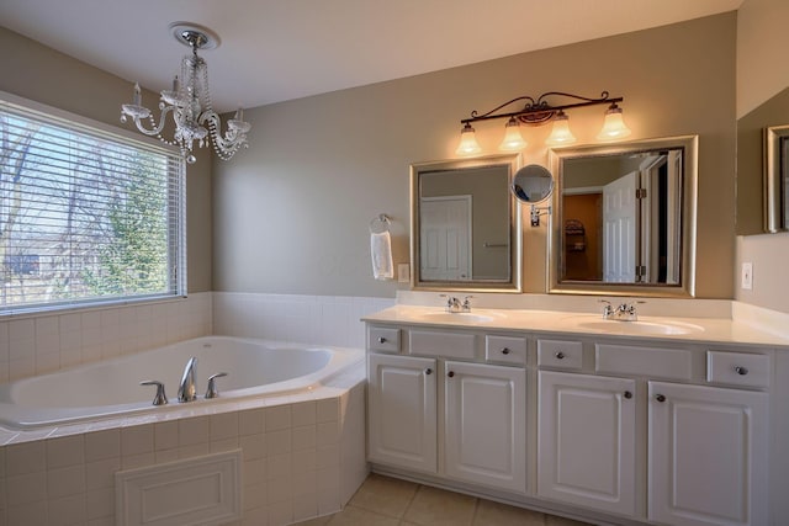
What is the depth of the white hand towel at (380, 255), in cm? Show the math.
Opposite edges: (379, 232), (384, 280)
Physical size: about 31.3 cm
Size in pixels = sqrt((384 - 379)^2 + (280 - 232)^2) = 48 px
Focal length: about 370 px
Distance from the camera = focal length * physical size / size in pixels = 370 * 31.3 / 48 = 241.3 cm
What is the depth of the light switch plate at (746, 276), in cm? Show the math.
Opposite edges: (746, 262), (746, 290)
Physical size: about 12.9 cm
Size in pixels = 290 - 262 = 28 px
Distance from the camera = focal length * physical size / size in pixels = 370 * 12.9 / 28 = 170.5 cm
